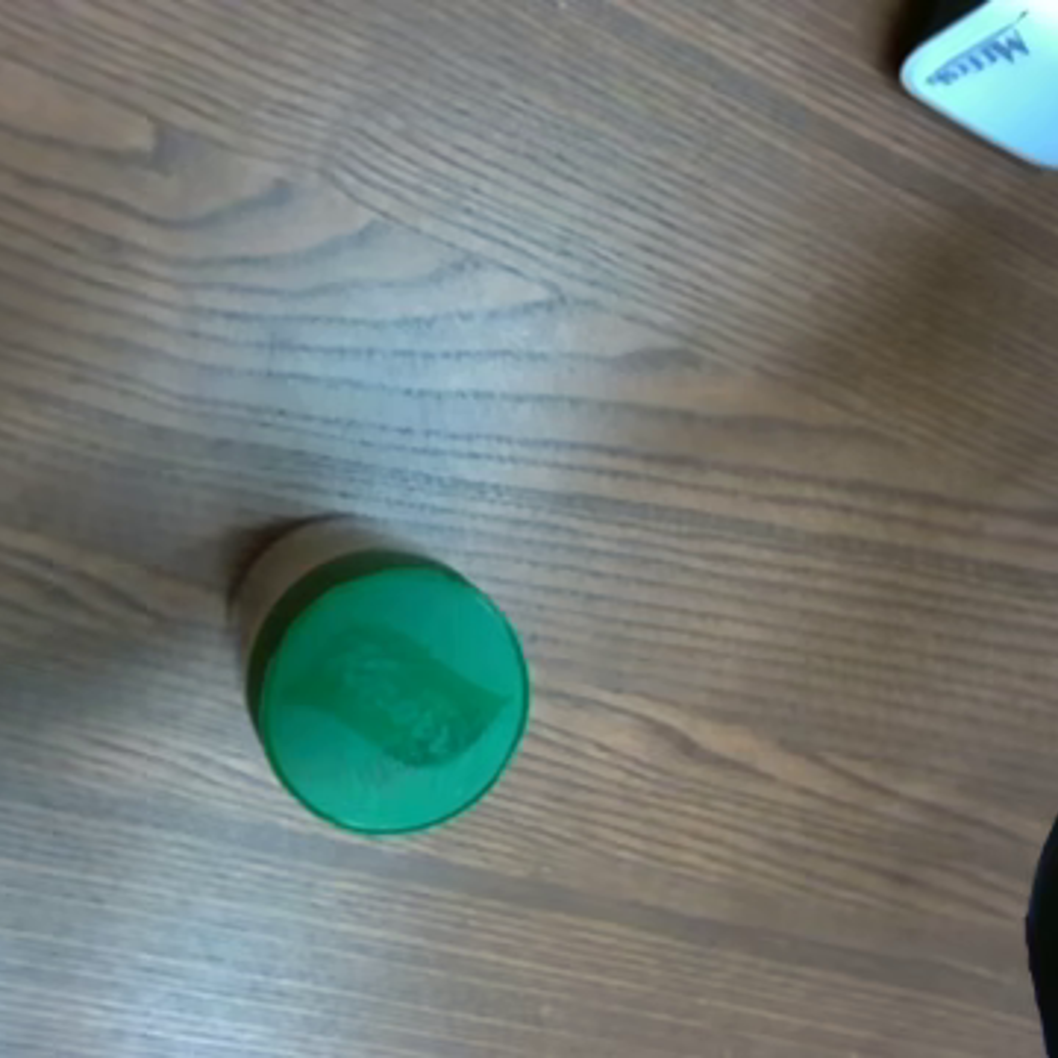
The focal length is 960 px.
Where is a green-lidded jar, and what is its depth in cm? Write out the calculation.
Location: (386, 662)
Edge pixels: (276, 772), (465, 583)
Size in pixels = √((465 − 276)² + (772 − 583)²) = 267 px
Real size ≈ 6.1 cm
Distance = focal length × real size ÷ size in pixels = 960 × 6.1 ÷ 267 = 21.9 cm
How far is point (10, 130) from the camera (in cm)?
26.1
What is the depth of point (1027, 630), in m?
0.381
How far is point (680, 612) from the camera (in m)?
0.337
